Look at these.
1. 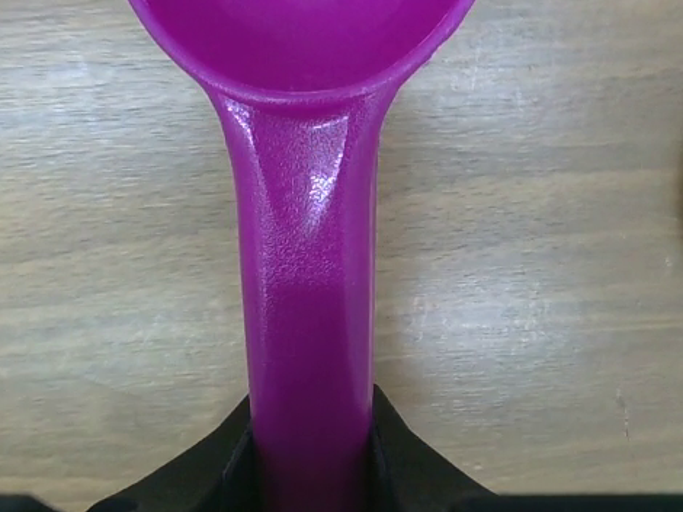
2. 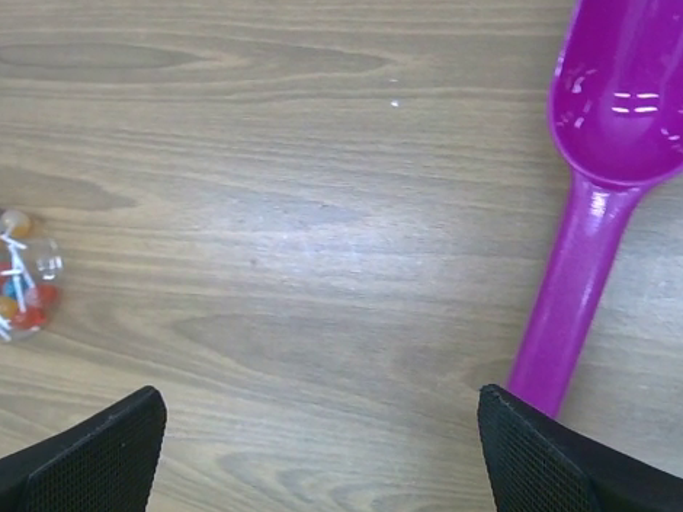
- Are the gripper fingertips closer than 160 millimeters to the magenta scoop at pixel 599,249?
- yes
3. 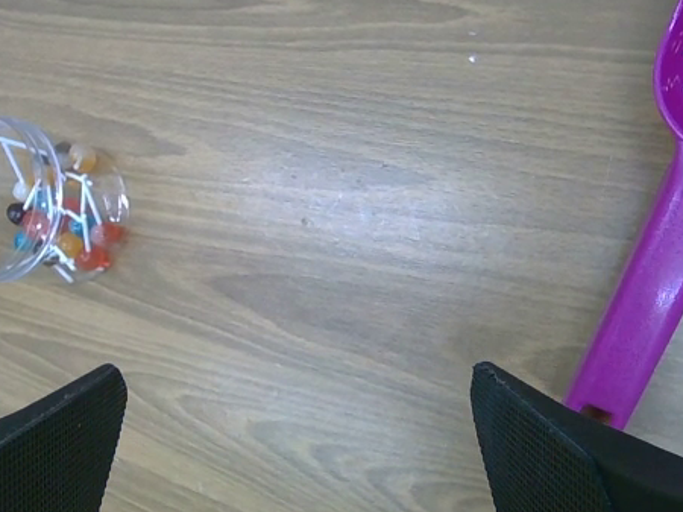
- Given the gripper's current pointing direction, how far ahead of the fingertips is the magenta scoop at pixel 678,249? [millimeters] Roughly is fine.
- around 54 millimeters
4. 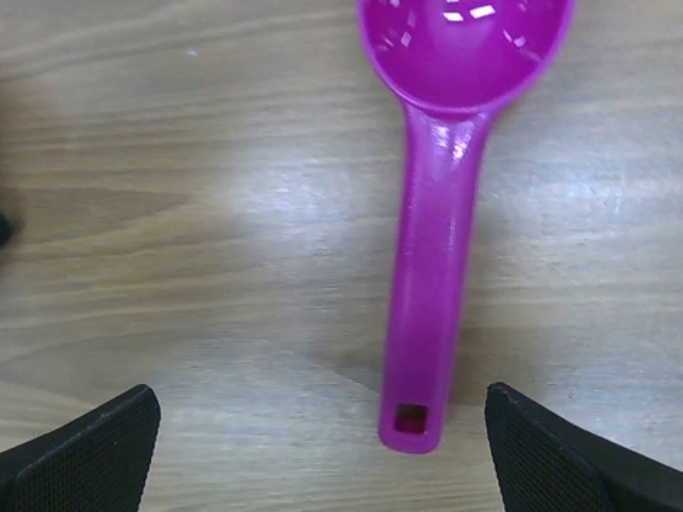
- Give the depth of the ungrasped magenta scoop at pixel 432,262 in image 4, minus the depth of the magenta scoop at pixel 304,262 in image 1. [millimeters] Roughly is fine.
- 80 millimeters
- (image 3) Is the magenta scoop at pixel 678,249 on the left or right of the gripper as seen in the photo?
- right
